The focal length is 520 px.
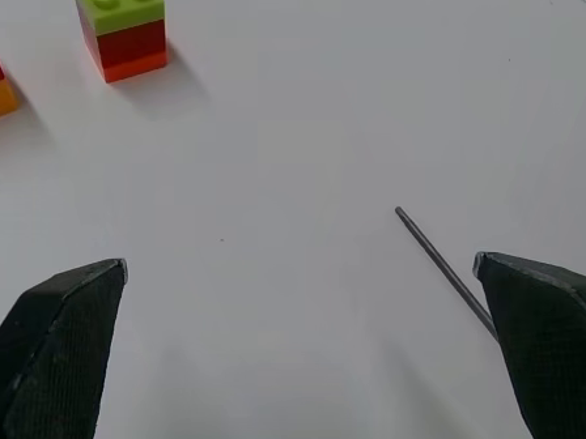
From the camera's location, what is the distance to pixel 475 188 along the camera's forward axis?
0.762ft

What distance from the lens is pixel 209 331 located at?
0.178 meters

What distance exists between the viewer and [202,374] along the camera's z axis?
167mm

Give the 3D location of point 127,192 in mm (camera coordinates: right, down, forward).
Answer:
(-67, -11, 205)

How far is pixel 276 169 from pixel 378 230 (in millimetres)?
50

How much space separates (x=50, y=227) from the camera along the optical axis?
0.630ft

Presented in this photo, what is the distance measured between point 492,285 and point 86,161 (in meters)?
0.169

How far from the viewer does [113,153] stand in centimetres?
21.4

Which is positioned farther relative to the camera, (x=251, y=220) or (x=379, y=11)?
(x=379, y=11)

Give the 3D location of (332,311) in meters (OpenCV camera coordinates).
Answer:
(0.014, 0.033, 0.189)

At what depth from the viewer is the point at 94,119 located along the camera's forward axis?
8.74 inches

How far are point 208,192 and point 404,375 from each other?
0.335ft

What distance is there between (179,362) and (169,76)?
0.138 meters

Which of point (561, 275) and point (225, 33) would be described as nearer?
point (561, 275)

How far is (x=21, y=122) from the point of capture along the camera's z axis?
0.707 ft

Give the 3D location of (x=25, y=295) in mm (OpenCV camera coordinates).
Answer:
(-40, 12, 74)

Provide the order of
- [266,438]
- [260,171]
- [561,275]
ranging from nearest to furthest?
[561,275] → [266,438] → [260,171]

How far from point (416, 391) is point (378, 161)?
99 mm

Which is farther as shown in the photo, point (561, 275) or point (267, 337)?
point (267, 337)

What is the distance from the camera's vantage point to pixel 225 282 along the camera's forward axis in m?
0.190

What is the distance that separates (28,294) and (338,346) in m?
0.126

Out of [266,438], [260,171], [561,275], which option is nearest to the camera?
[561,275]

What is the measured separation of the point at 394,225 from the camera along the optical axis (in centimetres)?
21.6
